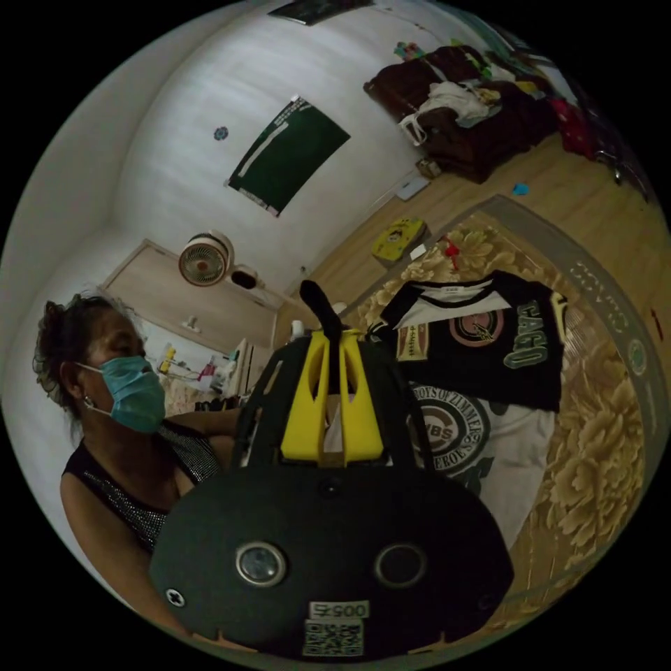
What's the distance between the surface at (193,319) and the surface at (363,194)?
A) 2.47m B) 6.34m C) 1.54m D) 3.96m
A
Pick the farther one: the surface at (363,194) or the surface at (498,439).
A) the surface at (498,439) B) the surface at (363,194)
B
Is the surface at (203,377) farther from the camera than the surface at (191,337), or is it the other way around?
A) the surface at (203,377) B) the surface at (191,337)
B
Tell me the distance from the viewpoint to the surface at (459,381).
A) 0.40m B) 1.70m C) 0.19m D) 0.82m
A
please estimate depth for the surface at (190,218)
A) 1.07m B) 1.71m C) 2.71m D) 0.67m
B
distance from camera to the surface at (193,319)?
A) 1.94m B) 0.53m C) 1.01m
A
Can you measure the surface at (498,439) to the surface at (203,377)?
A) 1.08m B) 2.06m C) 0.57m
B
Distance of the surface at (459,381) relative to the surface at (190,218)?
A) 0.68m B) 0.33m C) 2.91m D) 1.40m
C
